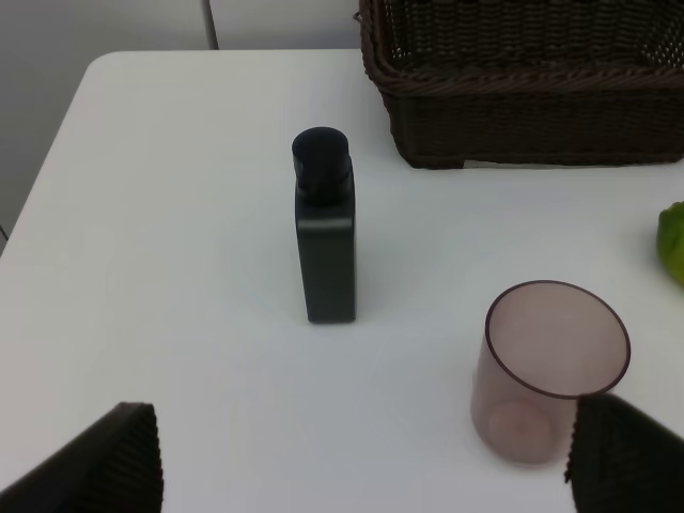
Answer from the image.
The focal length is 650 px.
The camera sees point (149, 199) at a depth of 52 cm.
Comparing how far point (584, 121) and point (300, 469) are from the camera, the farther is point (584, 121).
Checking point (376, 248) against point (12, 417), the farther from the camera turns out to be point (376, 248).
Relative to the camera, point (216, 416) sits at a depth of 40 cm.
